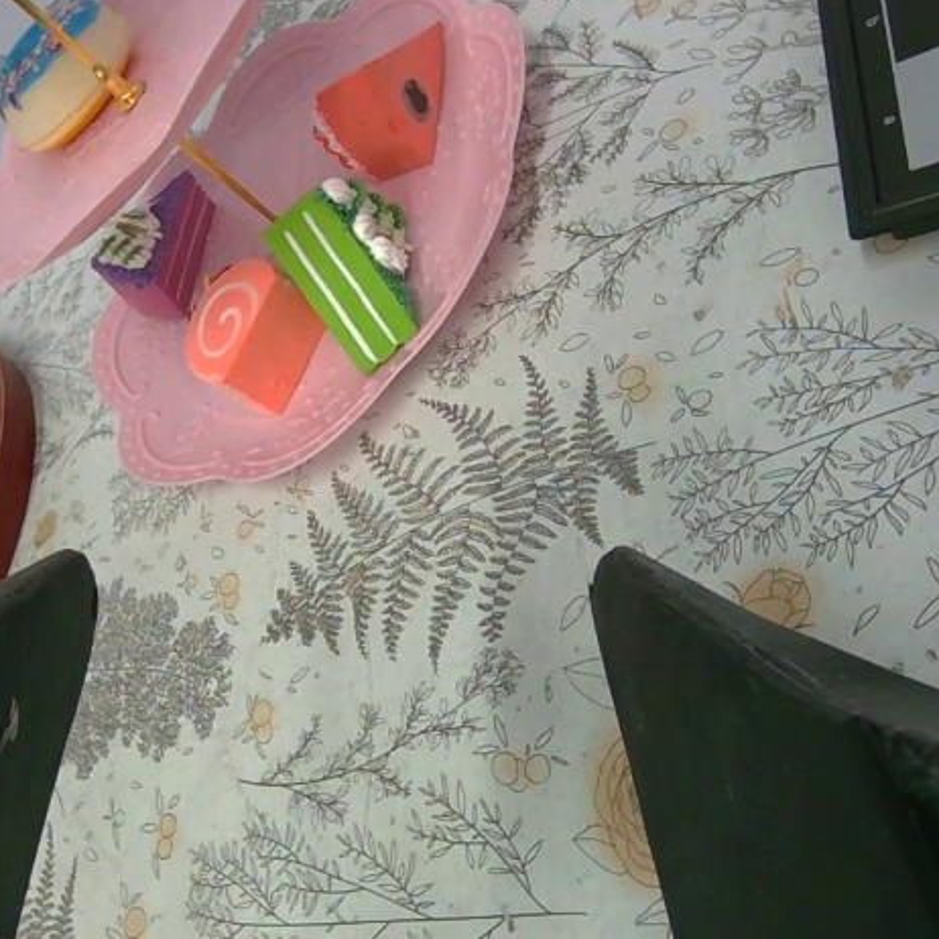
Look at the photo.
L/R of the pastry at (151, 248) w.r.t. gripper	left
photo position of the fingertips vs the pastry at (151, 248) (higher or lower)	lower
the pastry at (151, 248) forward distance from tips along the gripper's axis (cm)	28.0
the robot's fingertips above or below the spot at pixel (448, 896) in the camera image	above
